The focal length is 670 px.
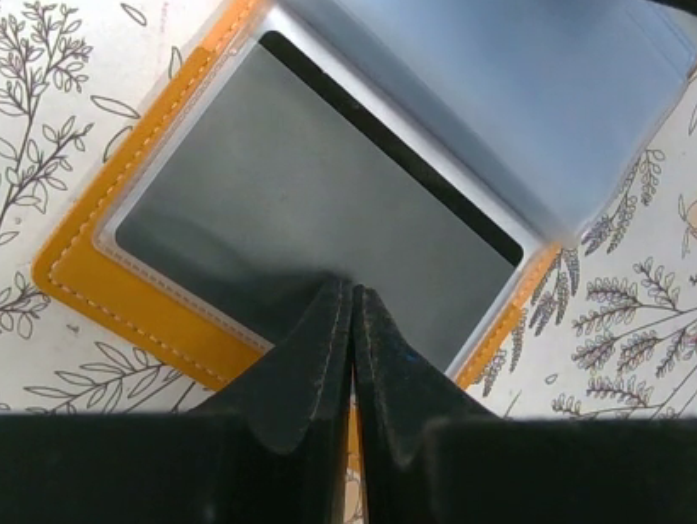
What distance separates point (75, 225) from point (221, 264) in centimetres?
3.0

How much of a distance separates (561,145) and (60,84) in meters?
0.113

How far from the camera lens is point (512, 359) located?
0.185 m

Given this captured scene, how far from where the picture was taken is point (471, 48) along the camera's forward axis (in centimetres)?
14.6

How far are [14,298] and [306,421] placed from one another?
0.086m

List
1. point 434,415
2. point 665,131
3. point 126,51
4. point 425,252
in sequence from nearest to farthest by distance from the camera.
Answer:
point 434,415 → point 126,51 → point 425,252 → point 665,131

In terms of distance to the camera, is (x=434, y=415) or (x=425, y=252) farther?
(x=425, y=252)

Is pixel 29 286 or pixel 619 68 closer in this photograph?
pixel 29 286

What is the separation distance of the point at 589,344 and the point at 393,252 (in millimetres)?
75

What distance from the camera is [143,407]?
5.88 inches

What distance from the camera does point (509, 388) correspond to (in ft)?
0.611

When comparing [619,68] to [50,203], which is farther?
[619,68]

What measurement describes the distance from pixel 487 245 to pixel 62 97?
102 millimetres

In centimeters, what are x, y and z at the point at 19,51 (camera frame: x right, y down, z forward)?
(-6.3, -4.0, 12.6)

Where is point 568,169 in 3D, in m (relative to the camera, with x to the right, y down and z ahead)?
(0.054, -0.023, 0.162)

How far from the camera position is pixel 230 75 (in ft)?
0.440

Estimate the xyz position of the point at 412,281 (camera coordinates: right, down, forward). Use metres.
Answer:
(0.015, 0.005, 0.159)

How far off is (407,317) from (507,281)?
29 mm

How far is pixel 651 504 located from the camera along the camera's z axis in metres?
0.032

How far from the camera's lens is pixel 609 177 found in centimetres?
16.8

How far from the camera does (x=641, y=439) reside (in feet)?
0.111

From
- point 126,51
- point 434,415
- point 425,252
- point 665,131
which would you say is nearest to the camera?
point 434,415

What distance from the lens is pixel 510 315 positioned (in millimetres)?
179
